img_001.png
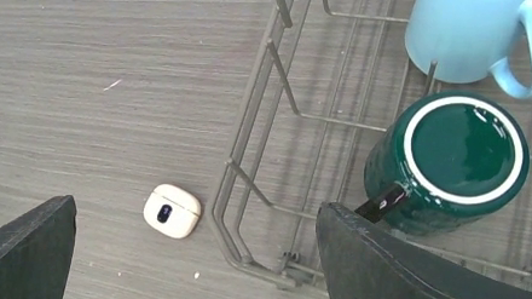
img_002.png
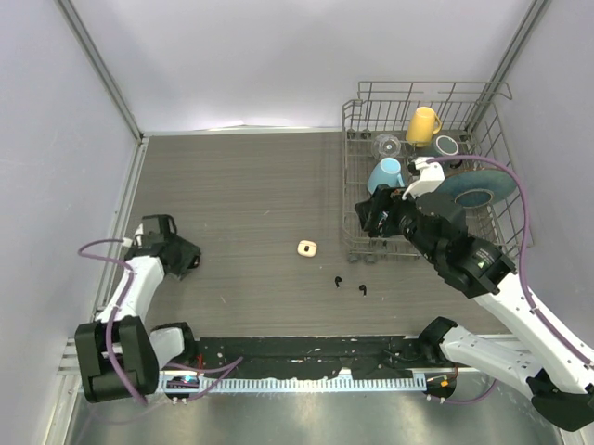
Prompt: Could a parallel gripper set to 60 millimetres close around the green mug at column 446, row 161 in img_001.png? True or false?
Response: false

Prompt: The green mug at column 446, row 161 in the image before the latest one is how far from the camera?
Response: 291 millimetres

